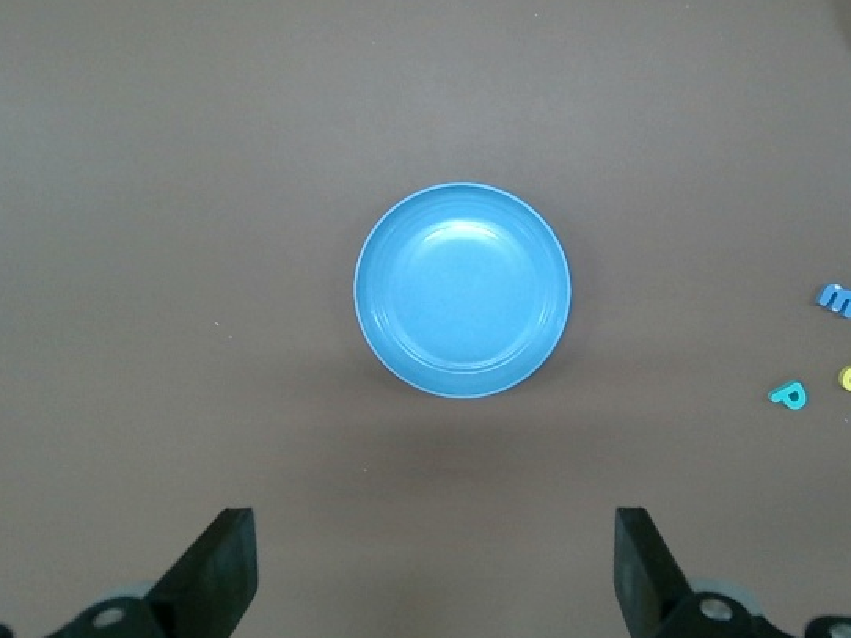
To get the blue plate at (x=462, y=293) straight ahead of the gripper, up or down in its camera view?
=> up
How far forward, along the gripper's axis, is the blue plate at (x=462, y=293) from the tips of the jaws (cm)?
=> 41.5
